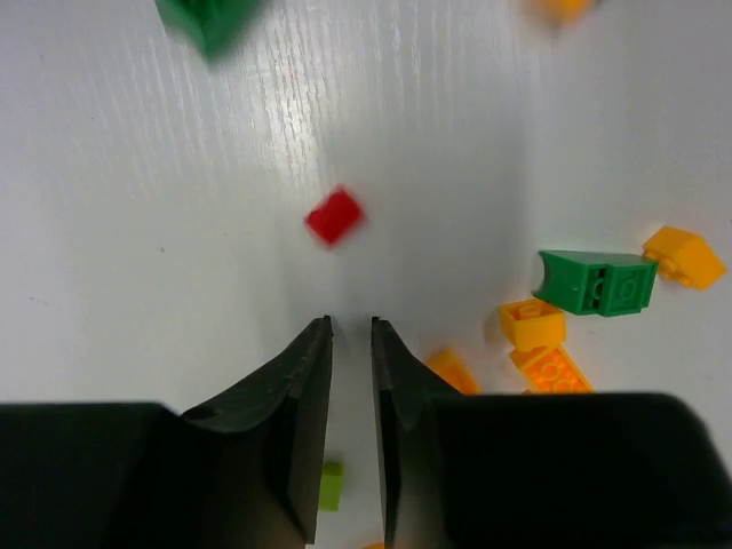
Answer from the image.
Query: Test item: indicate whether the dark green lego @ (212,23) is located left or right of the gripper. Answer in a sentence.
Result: To center on the dark green lego @ (212,23), the arm must translate left.
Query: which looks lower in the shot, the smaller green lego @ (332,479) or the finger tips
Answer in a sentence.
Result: The smaller green lego @ (332,479) is lower in the shot.
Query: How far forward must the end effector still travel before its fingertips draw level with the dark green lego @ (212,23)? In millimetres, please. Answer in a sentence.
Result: The along-axis distance from the fingertips to the dark green lego @ (212,23) works out to 53 millimetres.
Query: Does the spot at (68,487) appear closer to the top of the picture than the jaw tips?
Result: No.
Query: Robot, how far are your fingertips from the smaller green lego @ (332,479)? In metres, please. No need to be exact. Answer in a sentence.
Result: Measured from the fingertips, the smaller green lego @ (332,479) is 0.06 metres away.
